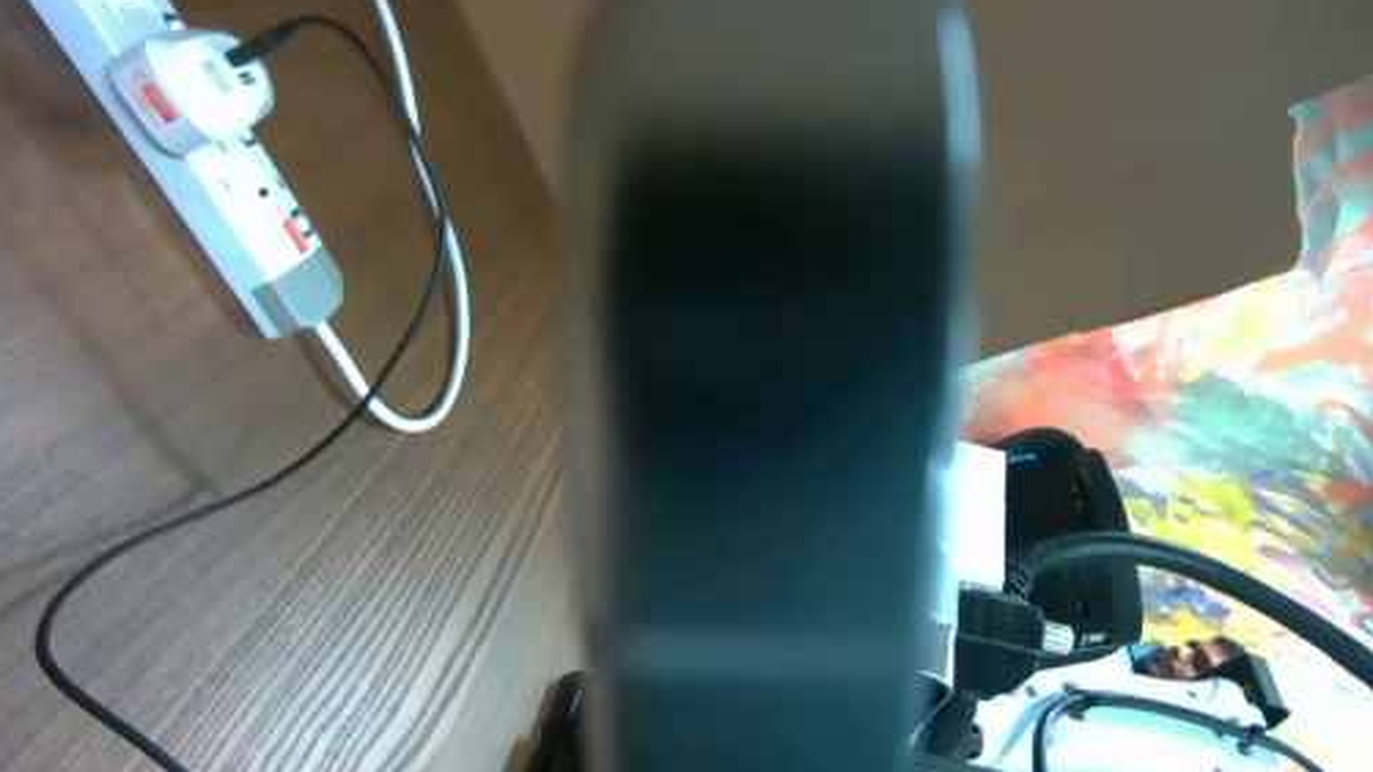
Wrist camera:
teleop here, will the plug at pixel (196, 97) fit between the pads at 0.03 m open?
No
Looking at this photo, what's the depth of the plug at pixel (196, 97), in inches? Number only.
15.9
